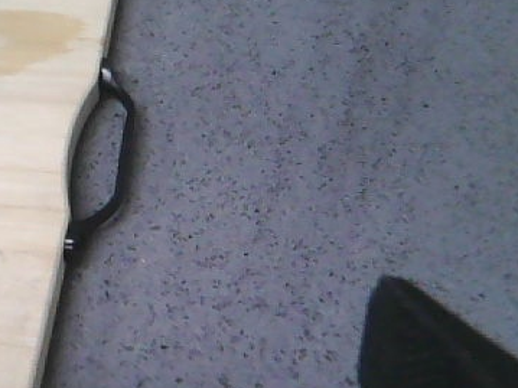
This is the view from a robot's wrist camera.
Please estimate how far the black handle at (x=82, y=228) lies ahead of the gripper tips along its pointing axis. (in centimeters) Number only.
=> 17.1
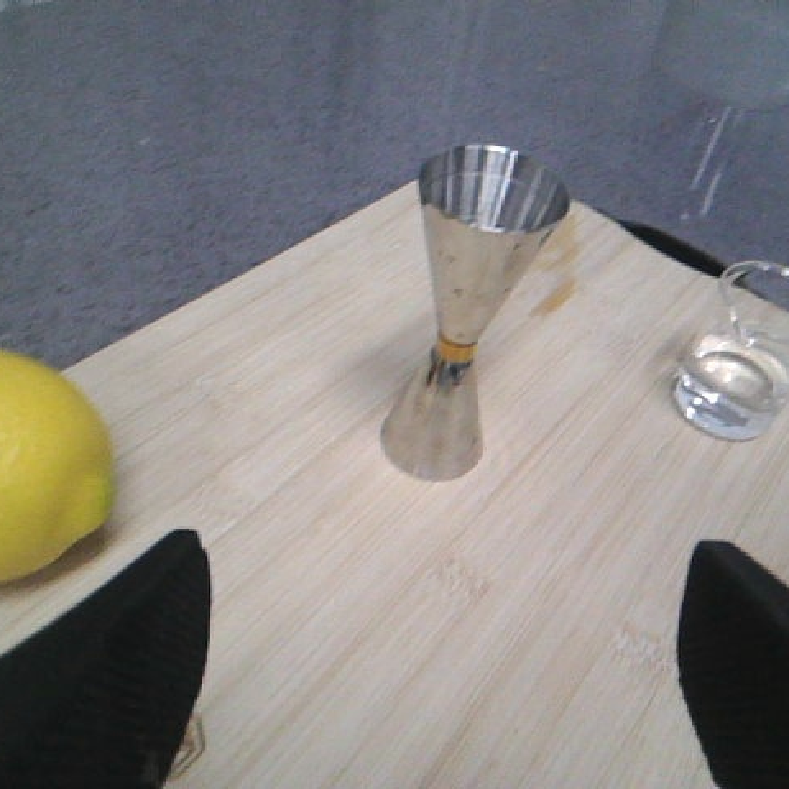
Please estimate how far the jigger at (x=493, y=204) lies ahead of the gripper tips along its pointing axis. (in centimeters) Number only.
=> 16.4
